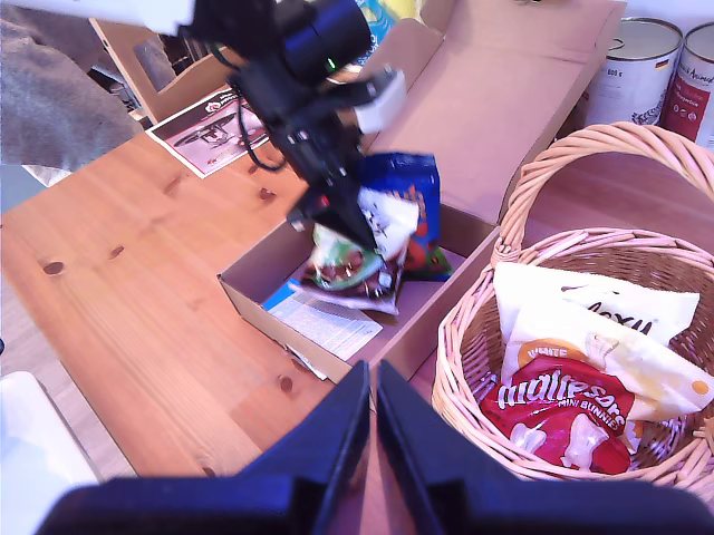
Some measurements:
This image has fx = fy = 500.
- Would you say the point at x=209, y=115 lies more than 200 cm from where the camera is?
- no
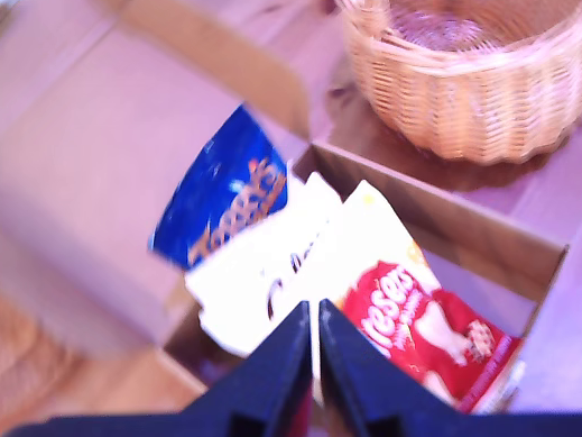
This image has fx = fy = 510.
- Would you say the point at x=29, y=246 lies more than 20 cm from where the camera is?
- yes
